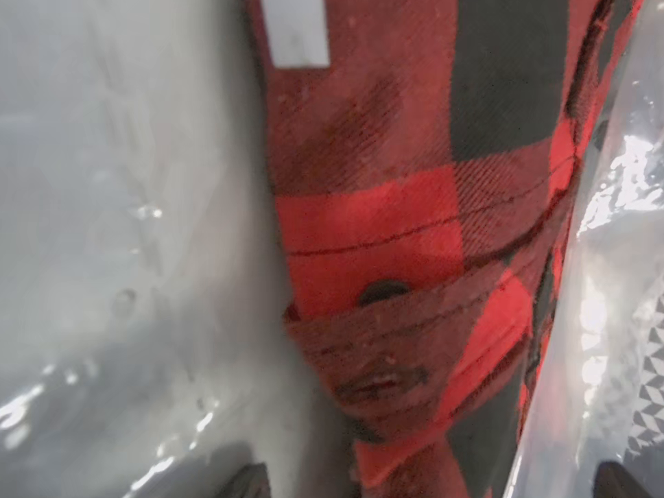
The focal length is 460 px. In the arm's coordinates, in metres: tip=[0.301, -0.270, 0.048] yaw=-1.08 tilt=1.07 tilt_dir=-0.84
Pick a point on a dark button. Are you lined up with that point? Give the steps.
Dark button: pixel (379, 290)
Going straight down, the gripper lands at: (356, 440)
Gap right in the image ≈ -0.003 m
Gap up in the image ≈ 0.035 m
Image right, in the arm's axes = (cos(yaw), sin(yaw)) = (cos(-1.08), sin(-1.08)) = (0.471, -0.882)
Image up, in the arm's axes = (-sin(yaw), cos(yaw)) = (0.882, 0.471)
Move = gap right × image right + gap up × image up = -0.003 × (0.471, -0.882) + 0.035 × (0.882, 0.471) = (0.029, 0.019) m
New position = tip + move = (0.301, -0.270) + (0.029, 0.019) = (0.330, -0.251) m
Distance to move = √(0.029² + 0.019²) = 0.035 m
Lined up (within 0.02 m)? 0.035 ≥ 0.02, so no
